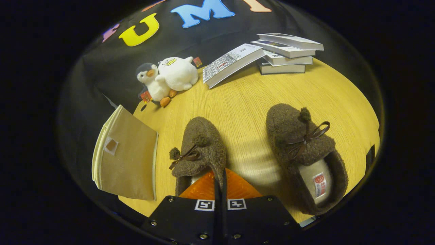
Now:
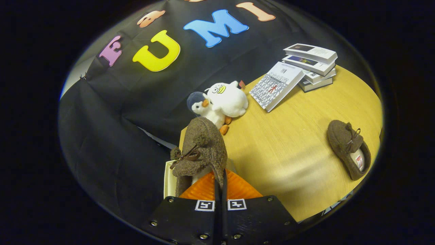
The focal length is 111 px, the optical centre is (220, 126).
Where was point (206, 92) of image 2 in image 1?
[158, 64]
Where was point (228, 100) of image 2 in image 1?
[173, 72]
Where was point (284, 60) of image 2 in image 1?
[252, 43]
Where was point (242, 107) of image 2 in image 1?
[188, 81]
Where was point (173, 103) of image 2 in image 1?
hidden
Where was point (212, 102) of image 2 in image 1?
[160, 74]
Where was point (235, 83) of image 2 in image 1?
[190, 58]
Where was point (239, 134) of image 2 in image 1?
[175, 108]
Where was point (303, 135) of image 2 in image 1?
[235, 117]
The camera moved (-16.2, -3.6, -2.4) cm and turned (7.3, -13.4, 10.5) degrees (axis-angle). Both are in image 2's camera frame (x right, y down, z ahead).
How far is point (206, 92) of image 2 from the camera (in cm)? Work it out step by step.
Match in image 1: (158, 64)
Lens distortion: too large to triangulate
Estimated depth: about 49.3 cm
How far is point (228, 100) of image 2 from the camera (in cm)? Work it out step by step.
Match in image 1: (173, 72)
Lens distortion: too large to triangulate
Estimated depth: about 43.9 cm
